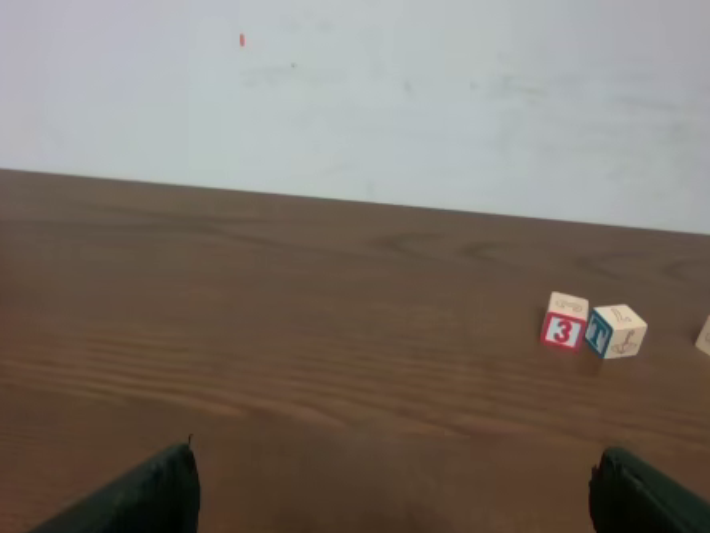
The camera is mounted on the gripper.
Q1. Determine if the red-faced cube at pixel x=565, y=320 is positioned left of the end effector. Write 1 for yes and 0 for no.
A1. 0

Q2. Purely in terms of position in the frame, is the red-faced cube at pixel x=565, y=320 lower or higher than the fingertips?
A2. higher

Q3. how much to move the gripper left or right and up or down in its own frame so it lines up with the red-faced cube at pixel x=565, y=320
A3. 5.0 inches right / 4.8 inches down

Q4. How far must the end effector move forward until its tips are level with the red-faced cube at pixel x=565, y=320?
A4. 10.6 inches

